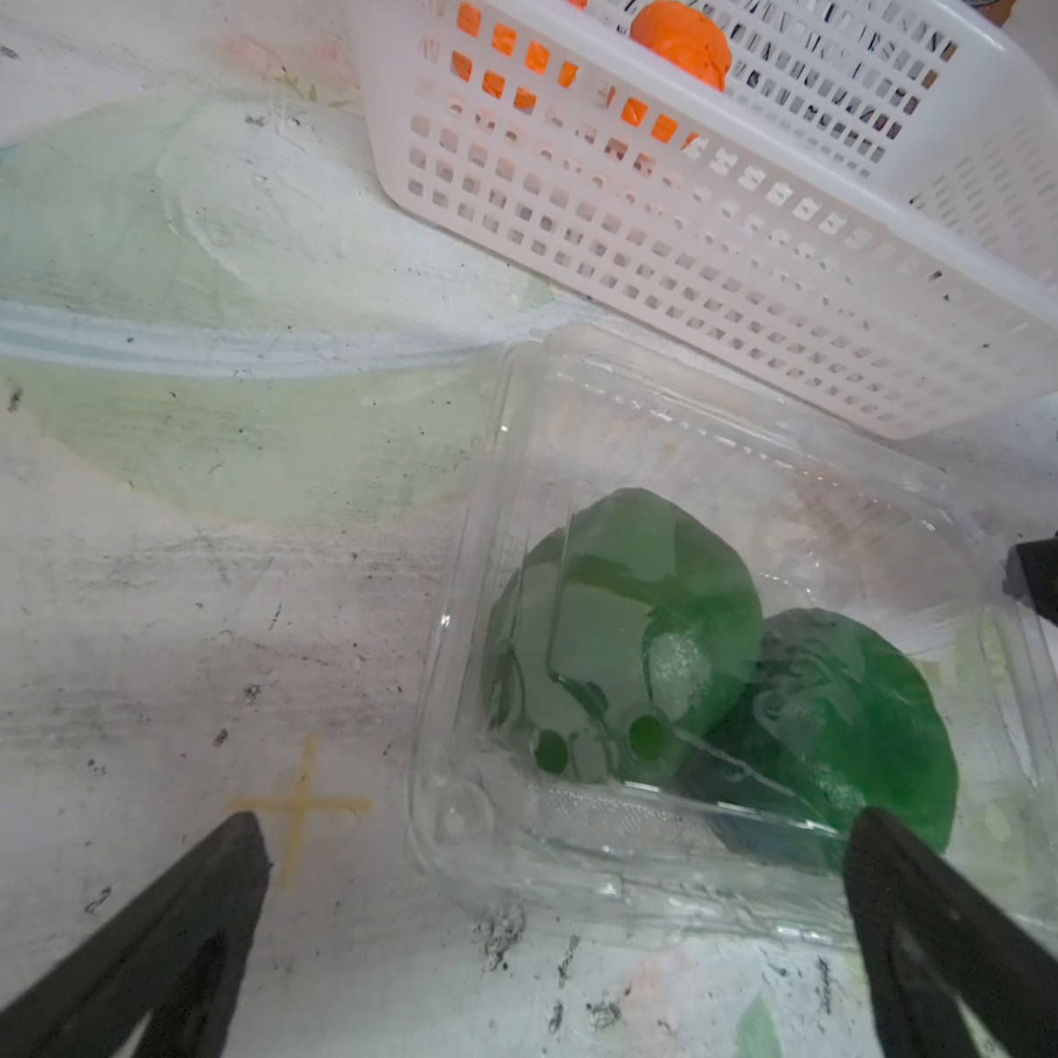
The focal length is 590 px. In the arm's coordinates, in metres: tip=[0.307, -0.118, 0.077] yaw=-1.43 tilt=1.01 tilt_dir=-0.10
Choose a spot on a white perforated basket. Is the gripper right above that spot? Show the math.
White perforated basket: at (744, 230)
Spot straight below the gripper: (467, 850)
Gap right in the image ≈ 0.070 m
Gap up in the image ≈ 0.177 m
Image right, in the arm's axes = (cos(yaw), sin(yaw)) = (cos(-1.43), sin(-1.43)) = (0.140, -0.990)
Image up, in the arm's axes = (-sin(yaw), cos(yaw)) = (0.990, 0.140)
Move = gap right * image right + gap up * image up = 0.070 * (0.140, -0.990) + 0.177 * (0.990, 0.140) = (0.185, -0.045) m
Target = tip + move = (0.307, -0.118) + (0.185, -0.045) = (0.492, -0.163) m
Length of the move = sqrt(0.185^2 + (-0.045)^2) = 0.190 m
Lined up (within 0.02 m)? 0.190 >= 0.02, so no
